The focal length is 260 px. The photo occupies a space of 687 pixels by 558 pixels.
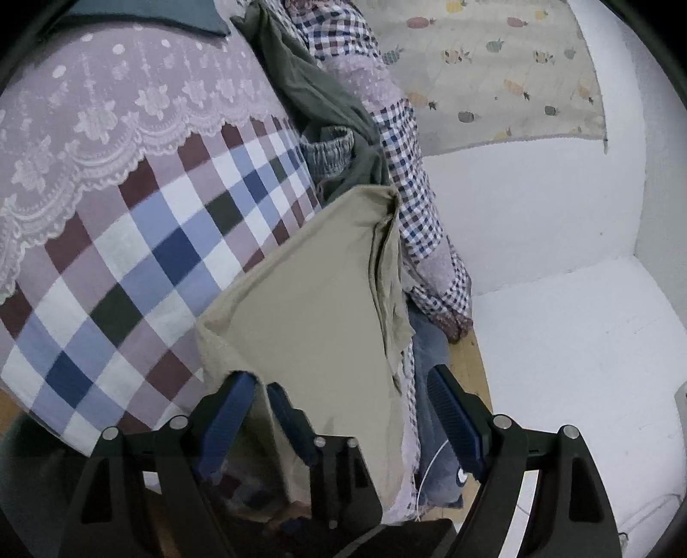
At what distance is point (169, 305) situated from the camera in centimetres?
12.2

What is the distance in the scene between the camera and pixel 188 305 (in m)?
0.132

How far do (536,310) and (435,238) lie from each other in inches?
43.70

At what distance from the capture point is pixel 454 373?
138.2 centimetres

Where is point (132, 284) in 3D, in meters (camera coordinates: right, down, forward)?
(-0.103, -0.006, 0.104)

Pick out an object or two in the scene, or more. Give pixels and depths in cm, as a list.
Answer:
- olive garment [318, 95]: 30.7 cm
- beige garment [318, 309]: 26.7 cm
- checked bed cover [150, 258]: 11.2 cm
- small-check shirt [408, 172]: 89.1 cm

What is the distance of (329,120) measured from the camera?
329 millimetres

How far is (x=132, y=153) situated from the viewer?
0.093 meters

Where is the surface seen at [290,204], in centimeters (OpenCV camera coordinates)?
(-4.6, -9.0, 24.4)

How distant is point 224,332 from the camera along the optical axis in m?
0.147

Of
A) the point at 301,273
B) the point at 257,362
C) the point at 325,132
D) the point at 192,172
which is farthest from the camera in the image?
the point at 325,132

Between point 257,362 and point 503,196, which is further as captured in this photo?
point 503,196

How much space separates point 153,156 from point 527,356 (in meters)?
1.802

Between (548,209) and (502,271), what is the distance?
587 millimetres

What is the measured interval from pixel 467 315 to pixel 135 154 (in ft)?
4.913

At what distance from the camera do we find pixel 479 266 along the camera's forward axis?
5.409ft

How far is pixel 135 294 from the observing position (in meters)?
0.106

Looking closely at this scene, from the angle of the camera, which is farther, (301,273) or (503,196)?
(503,196)
